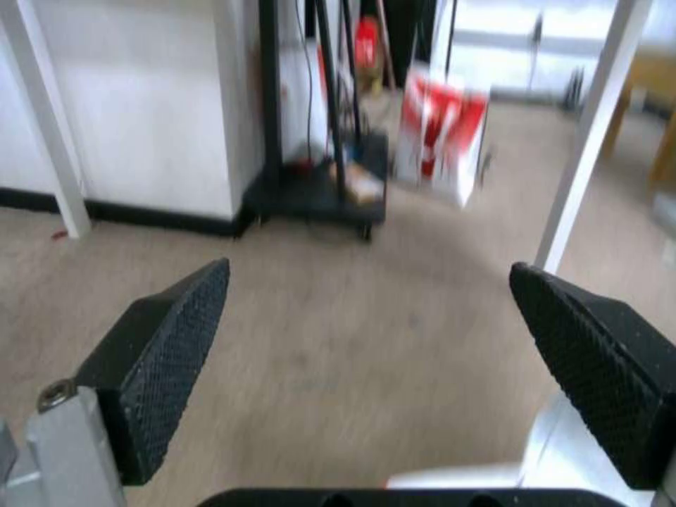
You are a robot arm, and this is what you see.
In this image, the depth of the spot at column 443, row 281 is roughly 885 mm.
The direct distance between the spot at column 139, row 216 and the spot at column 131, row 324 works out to 1039 mm.
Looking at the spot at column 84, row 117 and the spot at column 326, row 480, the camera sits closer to the spot at column 326, row 480.
